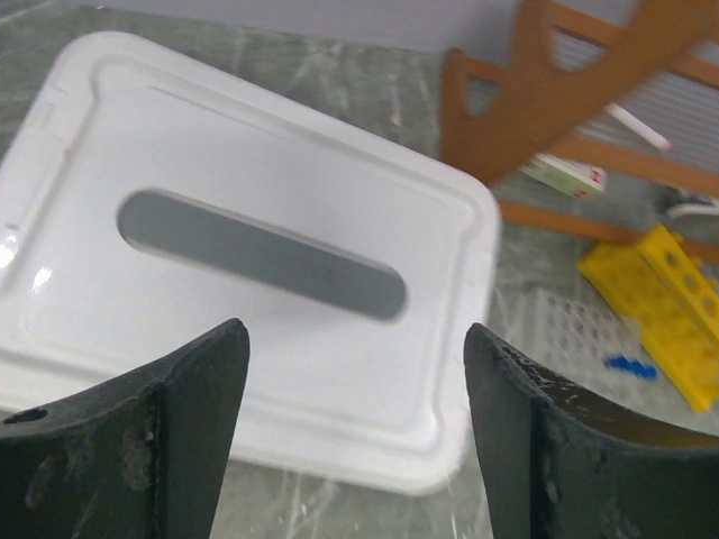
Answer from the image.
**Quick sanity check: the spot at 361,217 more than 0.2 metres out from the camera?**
yes

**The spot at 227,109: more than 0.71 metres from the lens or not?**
no

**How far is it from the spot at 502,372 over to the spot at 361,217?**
0.212 metres

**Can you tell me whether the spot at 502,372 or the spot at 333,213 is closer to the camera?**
the spot at 502,372

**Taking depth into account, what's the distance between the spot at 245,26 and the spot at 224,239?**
0.315 metres

